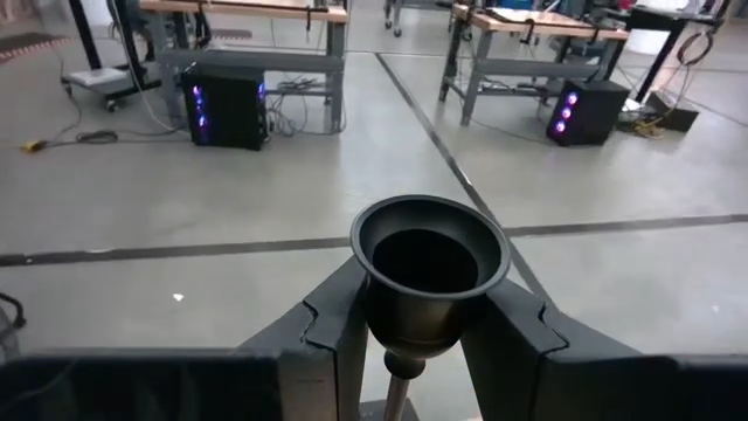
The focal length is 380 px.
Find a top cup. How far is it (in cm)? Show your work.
Pixel: (401, 343)
Edge pixels: (419, 195), (450, 344)
Size in the image = √((450 - 419)² + (344 - 195)²) = 152 px
Actual size ≈ 3.5 cm
Depth = focal length · actual size / size in the image = 380 · 3.5 / 152 = 8.8 cm
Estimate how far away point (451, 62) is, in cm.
345.0
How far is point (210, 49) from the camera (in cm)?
236.2
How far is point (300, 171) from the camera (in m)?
2.410
